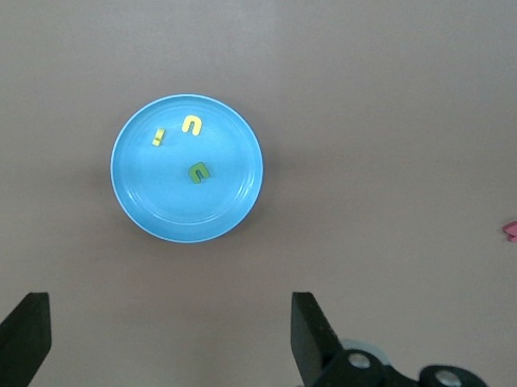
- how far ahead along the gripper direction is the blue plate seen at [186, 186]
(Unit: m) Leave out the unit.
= 0.39
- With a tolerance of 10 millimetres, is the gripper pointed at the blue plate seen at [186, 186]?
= No
